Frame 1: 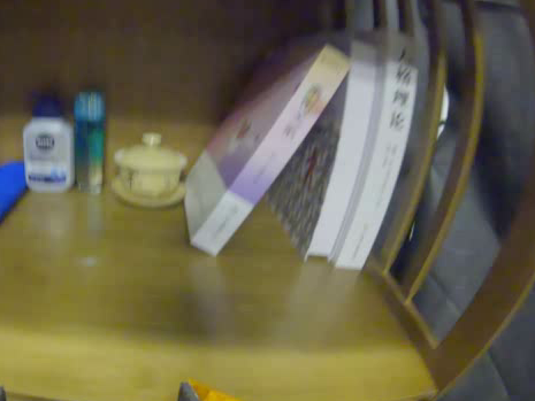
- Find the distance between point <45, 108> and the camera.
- 0.355 metres.
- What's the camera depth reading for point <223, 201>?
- 0.329 metres.
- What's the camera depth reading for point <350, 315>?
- 0.305 metres.
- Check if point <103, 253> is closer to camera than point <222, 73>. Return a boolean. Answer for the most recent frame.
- True
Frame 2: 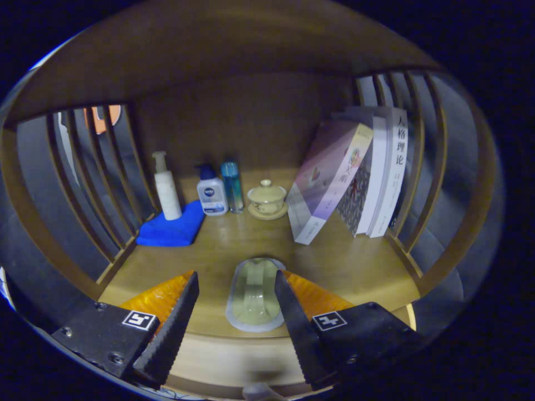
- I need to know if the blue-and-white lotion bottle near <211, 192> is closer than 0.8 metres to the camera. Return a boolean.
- True
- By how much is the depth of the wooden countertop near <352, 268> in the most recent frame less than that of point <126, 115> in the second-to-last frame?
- 0.182 metres.
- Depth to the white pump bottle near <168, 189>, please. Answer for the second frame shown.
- 0.363 metres.
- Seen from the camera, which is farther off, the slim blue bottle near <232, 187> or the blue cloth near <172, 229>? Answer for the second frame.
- The slim blue bottle.
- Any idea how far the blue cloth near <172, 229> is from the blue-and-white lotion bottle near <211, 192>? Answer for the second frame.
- 0.124 metres.
